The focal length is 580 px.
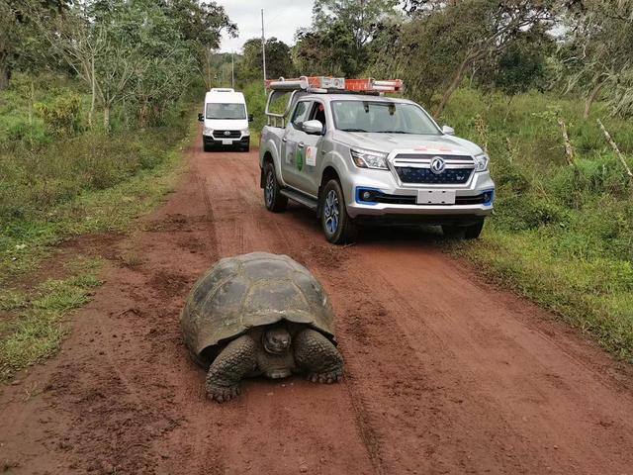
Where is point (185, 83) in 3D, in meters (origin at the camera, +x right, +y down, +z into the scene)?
(-7.75, -9.10, 34.47)

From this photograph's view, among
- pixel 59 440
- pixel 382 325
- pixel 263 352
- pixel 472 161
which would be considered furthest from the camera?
pixel 472 161

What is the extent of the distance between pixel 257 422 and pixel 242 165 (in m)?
13.7

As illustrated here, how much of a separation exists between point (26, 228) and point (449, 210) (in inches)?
216

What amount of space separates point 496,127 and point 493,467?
1656cm

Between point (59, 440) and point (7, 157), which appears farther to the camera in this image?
point (7, 157)

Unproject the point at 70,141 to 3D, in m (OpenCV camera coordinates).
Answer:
(-6.32, -2.48, 14.98)

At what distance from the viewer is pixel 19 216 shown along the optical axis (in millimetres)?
8070

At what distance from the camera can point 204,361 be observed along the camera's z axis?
397 cm

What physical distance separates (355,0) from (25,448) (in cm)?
3450

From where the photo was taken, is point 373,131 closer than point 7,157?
Yes

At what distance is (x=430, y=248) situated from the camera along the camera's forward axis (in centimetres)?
738

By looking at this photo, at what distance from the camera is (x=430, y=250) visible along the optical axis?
7.29 metres

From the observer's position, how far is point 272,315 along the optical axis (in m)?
3.70

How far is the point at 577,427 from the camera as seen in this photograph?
3447 millimetres

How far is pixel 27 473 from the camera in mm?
2902

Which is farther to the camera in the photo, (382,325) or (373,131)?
(373,131)

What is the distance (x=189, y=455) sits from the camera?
308 centimetres

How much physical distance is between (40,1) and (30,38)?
14.3 metres

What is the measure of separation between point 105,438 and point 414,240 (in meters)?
5.31

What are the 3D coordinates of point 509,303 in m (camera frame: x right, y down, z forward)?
(1.83, 0.62, 5.52)

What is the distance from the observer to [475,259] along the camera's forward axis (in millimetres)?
6762

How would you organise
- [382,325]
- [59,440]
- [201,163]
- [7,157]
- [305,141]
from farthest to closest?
1. [201,163]
2. [7,157]
3. [305,141]
4. [382,325]
5. [59,440]
